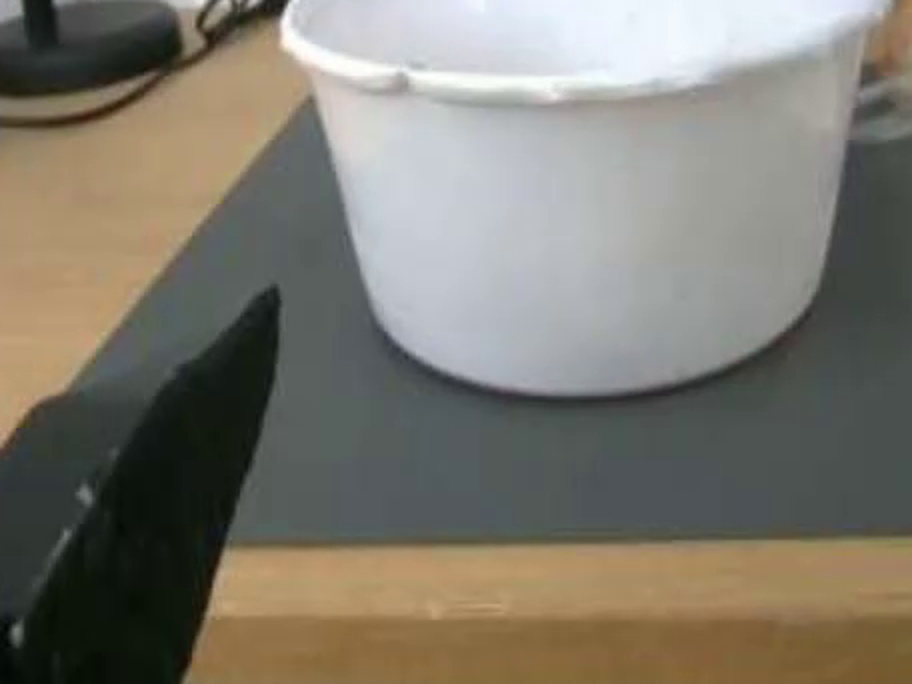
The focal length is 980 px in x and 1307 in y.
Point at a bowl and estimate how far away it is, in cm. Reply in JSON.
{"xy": [599, 151], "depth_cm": 30.3}
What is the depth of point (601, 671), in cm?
27.4
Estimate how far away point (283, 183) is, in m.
0.520
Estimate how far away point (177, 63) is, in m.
0.720
